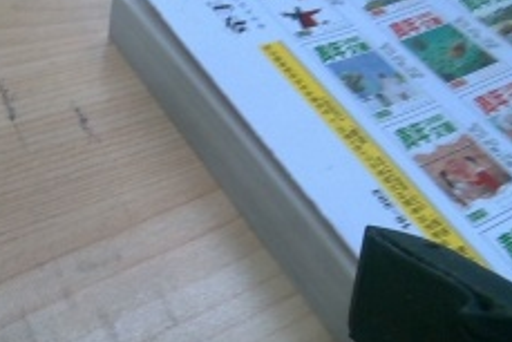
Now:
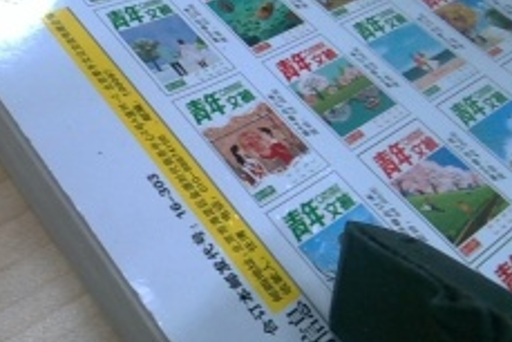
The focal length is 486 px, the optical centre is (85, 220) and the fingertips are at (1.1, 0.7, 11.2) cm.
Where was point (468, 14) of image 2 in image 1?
out of view
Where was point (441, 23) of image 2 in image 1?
out of view
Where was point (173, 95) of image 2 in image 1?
[382, 122]
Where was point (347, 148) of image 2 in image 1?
out of view
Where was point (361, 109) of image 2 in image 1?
out of view
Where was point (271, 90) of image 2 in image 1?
[472, 123]
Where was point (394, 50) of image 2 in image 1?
out of view
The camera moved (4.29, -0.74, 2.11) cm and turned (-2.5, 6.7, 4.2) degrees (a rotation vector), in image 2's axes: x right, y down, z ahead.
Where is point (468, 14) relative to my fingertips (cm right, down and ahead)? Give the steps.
Same point in image 1: out of view, so can't triangulate
Depth ≈ 15.3 cm
Right of the camera ≈ 12.2 cm
Down from the camera ≈ -6.6 cm
Offset = (right, down, depth) − fingertips = (12.2, -6.6, 15.3) − (1.1, 0.7, 11.2) = (11.1, -7.3, 4.1) cm
Is that point where the fingertips would close? no
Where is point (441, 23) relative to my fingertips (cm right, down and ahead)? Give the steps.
Same point in image 1: out of view, so can't triangulate
Depth ≈ 15.0 cm
Right of the camera ≈ 11.1 cm
Down from the camera ≈ -6.2 cm
Offset = (right, down, depth) − fingertips = (11.1, -6.2, 15.0) − (1.1, 0.7, 11.2) = (10.0, -6.9, 3.8) cm
Is that point where the fingertips would close? no
